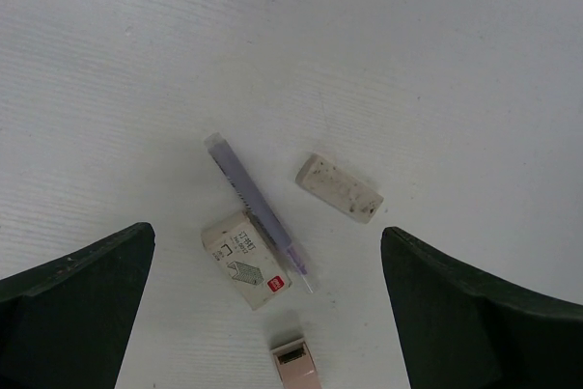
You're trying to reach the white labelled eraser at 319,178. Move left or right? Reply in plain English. To center on the white labelled eraser at 319,178, the arm must translate right.
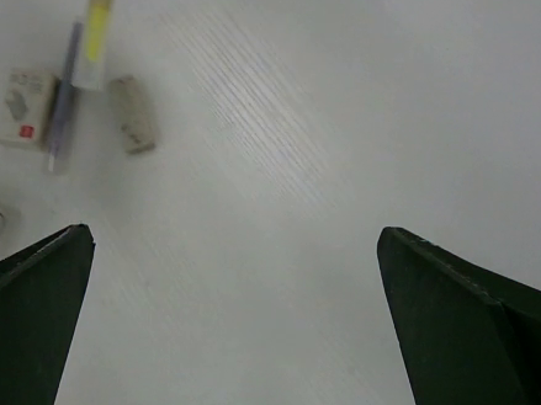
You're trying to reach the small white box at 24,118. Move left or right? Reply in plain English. To center on the small white box at 24,118, the arm must translate left.
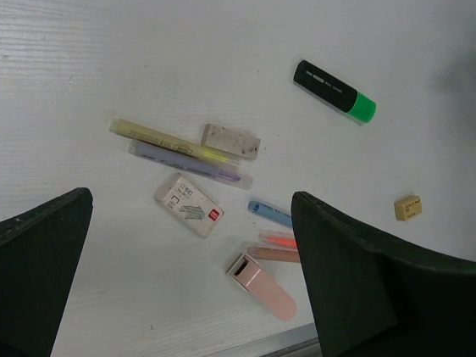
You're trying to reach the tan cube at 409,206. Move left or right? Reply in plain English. To center on the tan cube at 409,206, the arm must translate right.
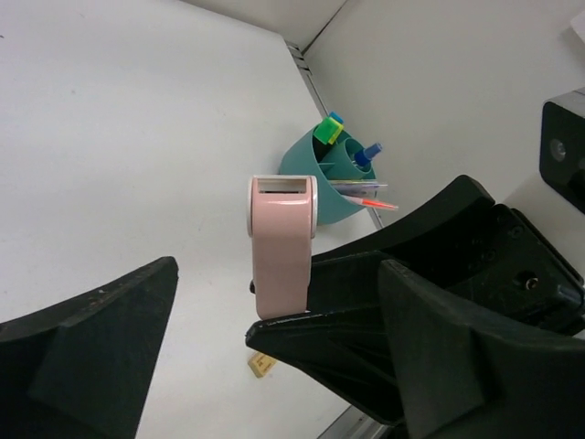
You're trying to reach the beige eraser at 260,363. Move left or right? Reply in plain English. To center on the beige eraser at 260,363, the arm must translate left.
